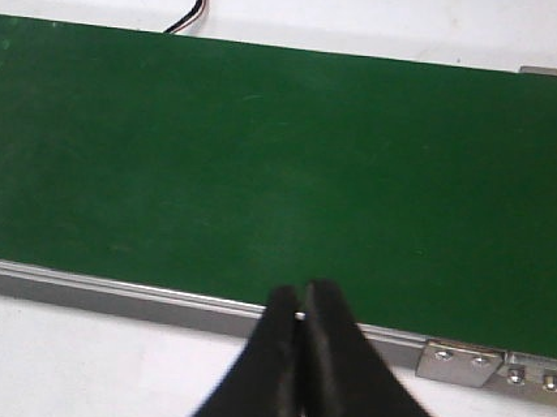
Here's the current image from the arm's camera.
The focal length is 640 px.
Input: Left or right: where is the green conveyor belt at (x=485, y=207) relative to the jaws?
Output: right
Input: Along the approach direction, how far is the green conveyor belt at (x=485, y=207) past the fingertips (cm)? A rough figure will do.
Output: 18 centimetres
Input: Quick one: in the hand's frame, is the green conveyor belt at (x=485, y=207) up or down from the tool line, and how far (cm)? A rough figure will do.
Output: down by 6 centimetres
